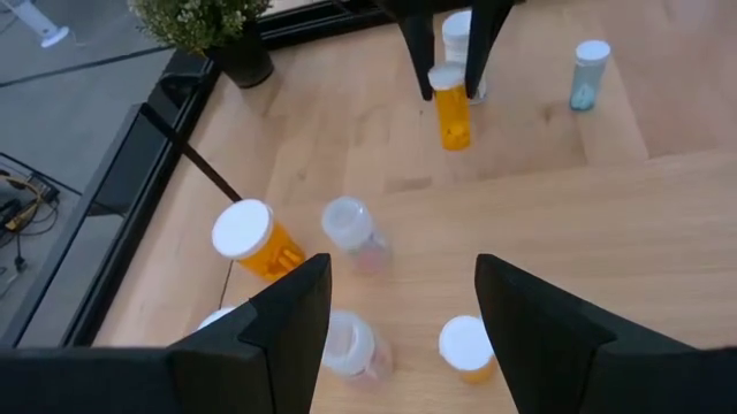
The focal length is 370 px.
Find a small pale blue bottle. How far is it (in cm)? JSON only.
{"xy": [592, 51], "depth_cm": 31.5}
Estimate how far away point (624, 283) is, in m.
0.228
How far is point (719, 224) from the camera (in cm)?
23.1
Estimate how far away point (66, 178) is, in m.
2.203
